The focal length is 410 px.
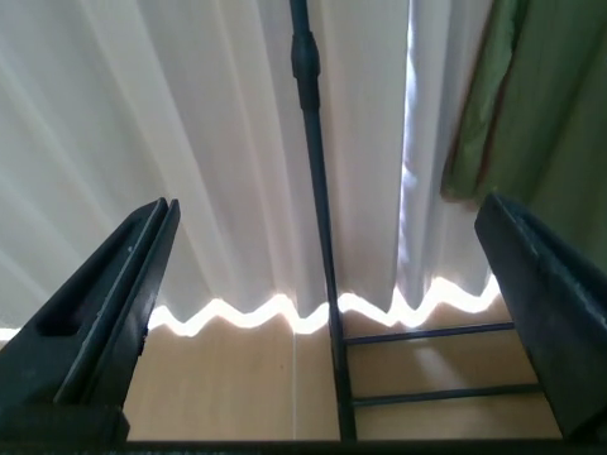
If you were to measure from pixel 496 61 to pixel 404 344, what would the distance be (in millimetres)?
740

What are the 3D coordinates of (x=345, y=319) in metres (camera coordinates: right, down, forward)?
(0.122, 0.264, 1.206)

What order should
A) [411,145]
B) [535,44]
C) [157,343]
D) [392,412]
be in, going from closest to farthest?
[535,44] < [411,145] < [392,412] < [157,343]

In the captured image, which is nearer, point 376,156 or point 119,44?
point 119,44

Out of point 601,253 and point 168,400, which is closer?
point 601,253

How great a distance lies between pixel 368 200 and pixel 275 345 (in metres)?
0.526

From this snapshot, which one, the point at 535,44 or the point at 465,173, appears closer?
the point at 535,44

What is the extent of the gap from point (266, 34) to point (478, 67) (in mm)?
356

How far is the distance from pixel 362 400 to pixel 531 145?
0.694m

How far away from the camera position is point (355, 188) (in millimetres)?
914

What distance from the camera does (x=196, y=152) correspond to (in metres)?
0.788

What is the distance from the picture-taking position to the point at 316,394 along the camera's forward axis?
1.070 metres

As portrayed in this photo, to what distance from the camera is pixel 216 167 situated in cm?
82.8

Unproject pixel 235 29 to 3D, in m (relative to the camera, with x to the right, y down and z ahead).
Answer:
(-0.105, -0.309, 0.647)

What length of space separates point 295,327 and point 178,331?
0.359 m

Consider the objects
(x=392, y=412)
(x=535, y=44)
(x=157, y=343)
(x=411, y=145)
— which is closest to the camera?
(x=535, y=44)

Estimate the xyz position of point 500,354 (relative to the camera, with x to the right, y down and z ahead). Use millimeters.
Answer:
(503, 325, 1072)

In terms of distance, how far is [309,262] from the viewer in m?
1.046

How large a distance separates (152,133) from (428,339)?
2.816 feet

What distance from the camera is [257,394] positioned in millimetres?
1093

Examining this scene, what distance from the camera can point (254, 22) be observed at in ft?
2.046

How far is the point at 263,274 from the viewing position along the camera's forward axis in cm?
112.5

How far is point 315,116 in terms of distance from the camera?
557 millimetres
